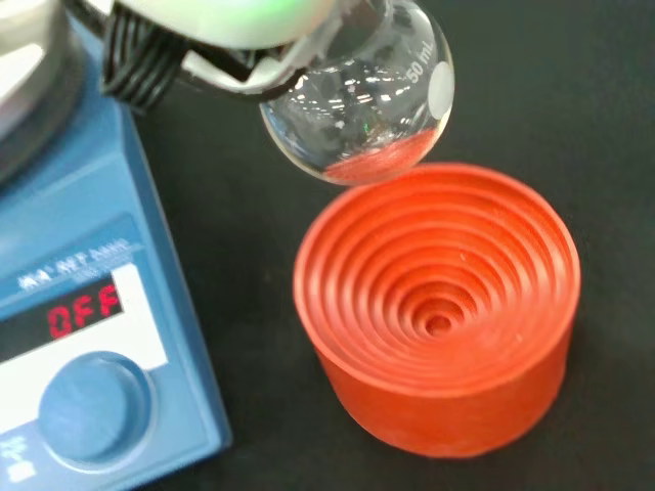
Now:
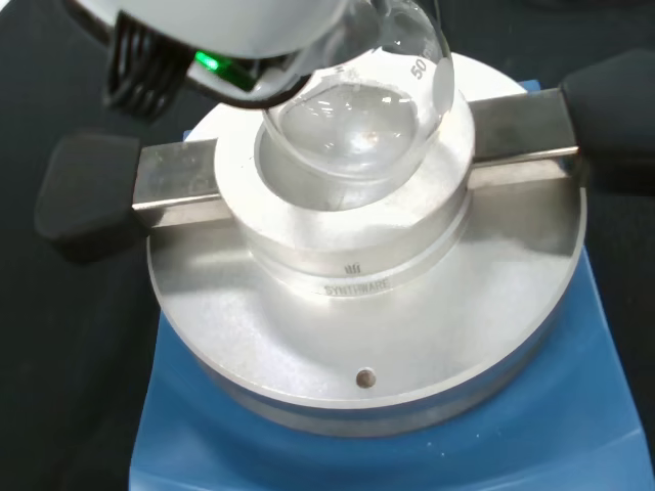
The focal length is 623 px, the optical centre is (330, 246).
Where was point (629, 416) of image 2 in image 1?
[121, 140]
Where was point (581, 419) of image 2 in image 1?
[92, 154]
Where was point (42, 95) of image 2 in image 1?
out of view
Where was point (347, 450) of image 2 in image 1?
out of view
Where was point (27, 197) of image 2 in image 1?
out of view
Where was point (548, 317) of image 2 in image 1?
[34, 80]
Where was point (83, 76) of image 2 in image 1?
out of view
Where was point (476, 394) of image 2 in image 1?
[10, 155]
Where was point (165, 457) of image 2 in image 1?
out of view
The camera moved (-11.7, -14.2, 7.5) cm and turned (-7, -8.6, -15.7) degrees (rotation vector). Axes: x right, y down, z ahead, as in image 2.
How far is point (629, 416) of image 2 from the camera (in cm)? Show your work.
Same point in image 1: (121, 140)
Lens distortion: small
With the camera's turn undone = (121, 140) rotated by (7, 8.6, 15.7) degrees = (261, 25)
Shift in y = 25 − 416 = -391 px
Pixels from centre = 25 − 246 = -221 px
Depth = (focal length × move down − pixels from centre × move ahead) ÷ shift = (623 × (-14.2) − (-221) × 7.5) ÷ (-391) = (-8846.6 − (-1657.5)) ÷ (-391) = -7189.1 ÷ (-391) = 18.4 cm
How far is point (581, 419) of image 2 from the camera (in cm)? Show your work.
Same point in image 1: (92, 154)
Lens distortion: small
With the camera's turn undone = (92, 154) rotated by (7, 8.6, 15.7) degrees = (231, 32)
Shift in y = 32 − 419 = -387 px
Pixels from centre = 32 − 246 = -214 px
Depth = (focal length × move down − pixels from centre × move ahead) ÷ shift = (623 × (-14.2) − (-214) × 7.5) ÷ (-387) = (-8846.6 − (-1605)) ÷ (-387) = -7241.6 ÷ (-387) = 18.7 cm
